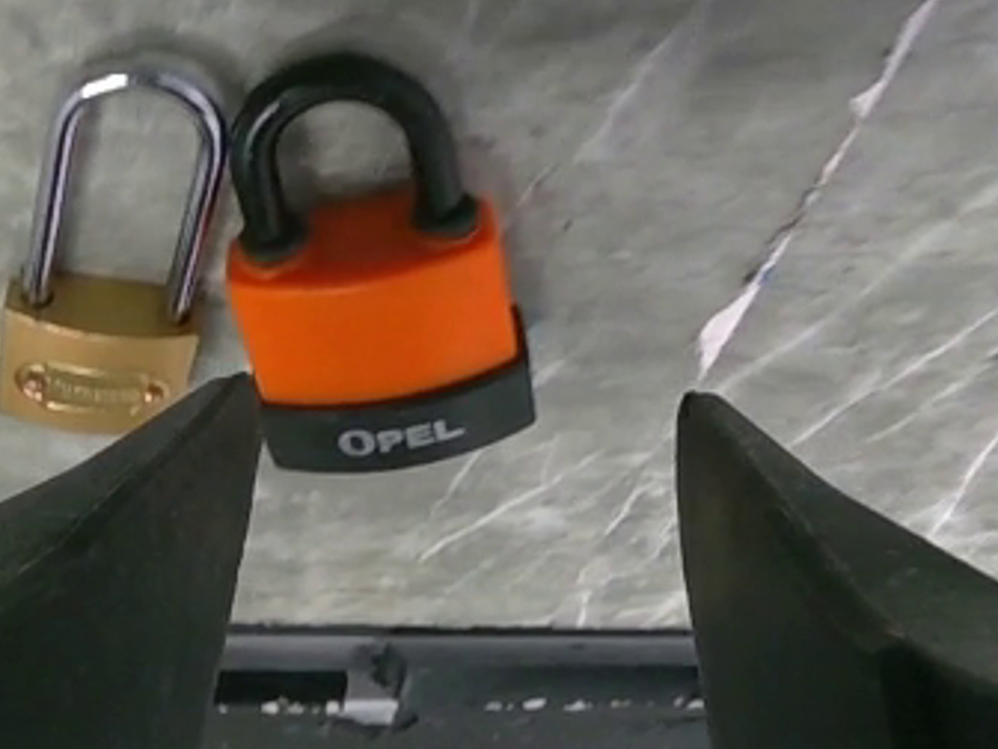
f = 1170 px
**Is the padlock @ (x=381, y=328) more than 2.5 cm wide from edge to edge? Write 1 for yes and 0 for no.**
1

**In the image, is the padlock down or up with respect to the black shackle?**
Down.

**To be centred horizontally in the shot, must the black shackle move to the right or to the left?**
Right.

